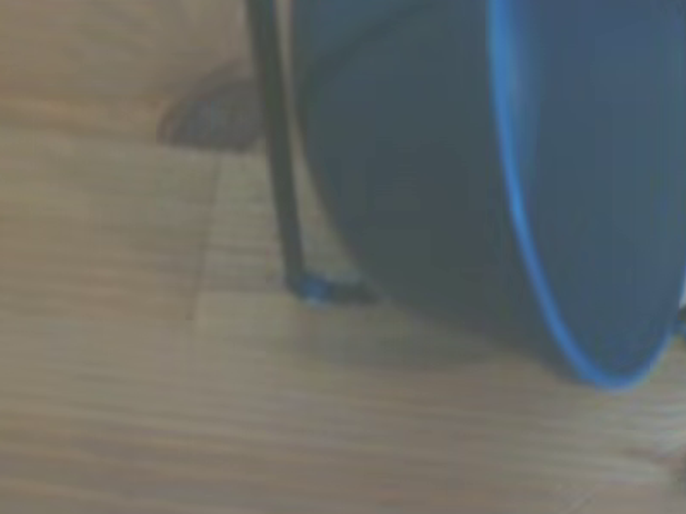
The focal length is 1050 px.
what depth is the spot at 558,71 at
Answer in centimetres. About 27.5 cm.
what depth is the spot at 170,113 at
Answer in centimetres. About 28.1 cm.
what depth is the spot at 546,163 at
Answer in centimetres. About 27.2 cm.
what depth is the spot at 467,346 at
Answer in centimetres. About 26.1 cm.
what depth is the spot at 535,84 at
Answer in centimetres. About 27.6 cm.
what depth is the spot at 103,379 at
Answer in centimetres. About 26.3 cm.
